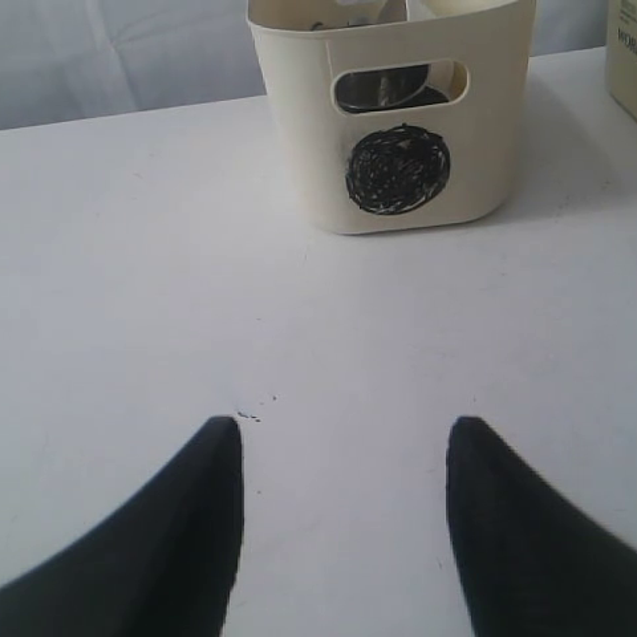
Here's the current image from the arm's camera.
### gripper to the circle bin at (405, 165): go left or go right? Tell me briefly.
Confirmed: right.

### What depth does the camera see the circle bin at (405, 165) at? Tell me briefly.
I'd say 406 millimetres.

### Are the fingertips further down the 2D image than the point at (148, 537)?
No.

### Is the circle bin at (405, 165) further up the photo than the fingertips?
Yes.

